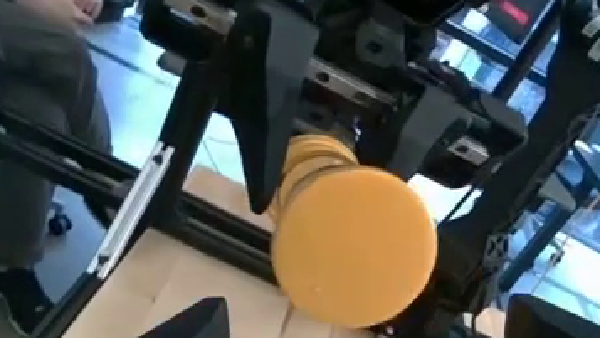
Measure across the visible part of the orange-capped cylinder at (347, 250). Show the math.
Real span ≈ 4.1 cm
Edge pixels: (325, 322), (373, 169)
Apparent span = √((373 − 325)² + (322 − 169)²) = 160 px
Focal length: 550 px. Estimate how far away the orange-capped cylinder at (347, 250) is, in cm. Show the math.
Depth = focal length × real span ÷ apparent span = 550 × 4.1 ÷ 160 = 14.1 cm
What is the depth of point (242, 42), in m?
0.224
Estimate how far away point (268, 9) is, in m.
0.214
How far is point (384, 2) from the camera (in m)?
0.247
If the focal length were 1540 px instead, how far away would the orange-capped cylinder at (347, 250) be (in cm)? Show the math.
Depth = focal length × real span ÷ apparent span = 1540 × 4.1 ÷ 160 = 39.5 cm
